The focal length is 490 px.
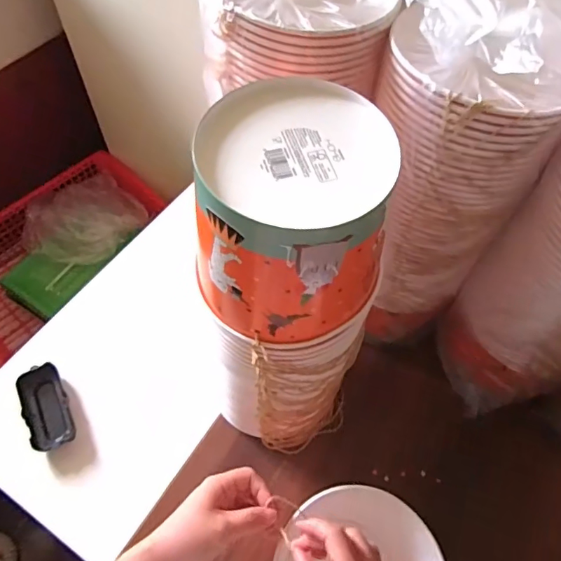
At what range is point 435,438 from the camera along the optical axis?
65.6 cm

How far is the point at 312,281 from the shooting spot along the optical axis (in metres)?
0.316

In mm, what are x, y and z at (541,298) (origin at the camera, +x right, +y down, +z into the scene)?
(258, 17, 473)

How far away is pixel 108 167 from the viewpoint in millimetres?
1213

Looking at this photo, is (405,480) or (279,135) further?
(405,480)

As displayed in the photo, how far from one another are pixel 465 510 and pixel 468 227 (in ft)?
1.266

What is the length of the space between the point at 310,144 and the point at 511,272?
286mm

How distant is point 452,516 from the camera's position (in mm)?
620

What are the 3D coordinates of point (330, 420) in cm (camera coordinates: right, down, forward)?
(6.8, 18.6, 66.2)

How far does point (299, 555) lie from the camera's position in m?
0.425

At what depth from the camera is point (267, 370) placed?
1.378 ft

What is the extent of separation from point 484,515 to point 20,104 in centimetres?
117.3

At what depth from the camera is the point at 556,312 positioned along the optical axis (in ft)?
1.528

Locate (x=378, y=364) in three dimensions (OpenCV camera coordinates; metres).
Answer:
(0.137, 0.114, 0.675)

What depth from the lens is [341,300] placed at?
351 millimetres

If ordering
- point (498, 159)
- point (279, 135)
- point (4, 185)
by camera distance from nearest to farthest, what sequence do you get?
1. point (279, 135)
2. point (498, 159)
3. point (4, 185)

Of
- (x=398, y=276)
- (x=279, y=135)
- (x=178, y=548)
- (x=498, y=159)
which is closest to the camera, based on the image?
(x=279, y=135)

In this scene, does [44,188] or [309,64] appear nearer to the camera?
[309,64]

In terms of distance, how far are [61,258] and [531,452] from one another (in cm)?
92.8

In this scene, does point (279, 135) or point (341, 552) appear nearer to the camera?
point (279, 135)

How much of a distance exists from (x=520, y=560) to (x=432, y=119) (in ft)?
1.779

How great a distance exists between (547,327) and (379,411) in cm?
25.9

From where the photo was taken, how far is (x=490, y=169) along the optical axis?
0.388 meters
